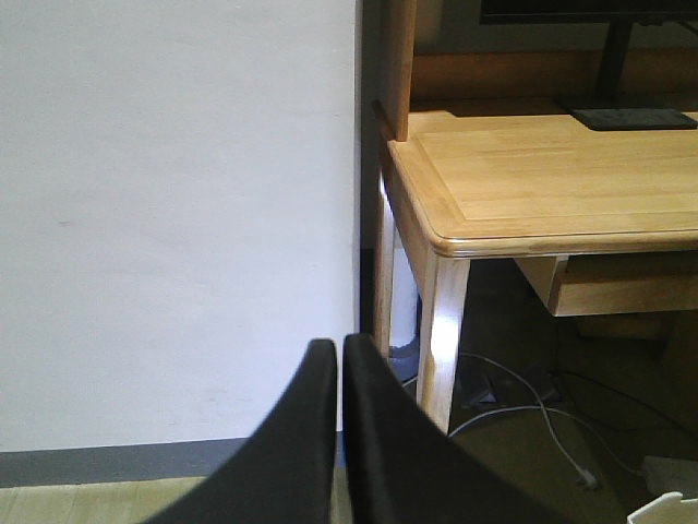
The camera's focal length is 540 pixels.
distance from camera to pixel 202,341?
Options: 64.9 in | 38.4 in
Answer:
38.4 in
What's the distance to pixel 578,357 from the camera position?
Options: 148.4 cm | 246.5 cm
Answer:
148.4 cm
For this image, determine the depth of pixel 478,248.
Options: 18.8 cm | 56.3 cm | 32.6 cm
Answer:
56.3 cm
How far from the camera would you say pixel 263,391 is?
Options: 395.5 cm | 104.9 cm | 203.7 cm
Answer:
104.9 cm
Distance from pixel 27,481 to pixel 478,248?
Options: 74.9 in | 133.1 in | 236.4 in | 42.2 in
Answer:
42.2 in
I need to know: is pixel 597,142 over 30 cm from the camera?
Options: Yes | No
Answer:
Yes
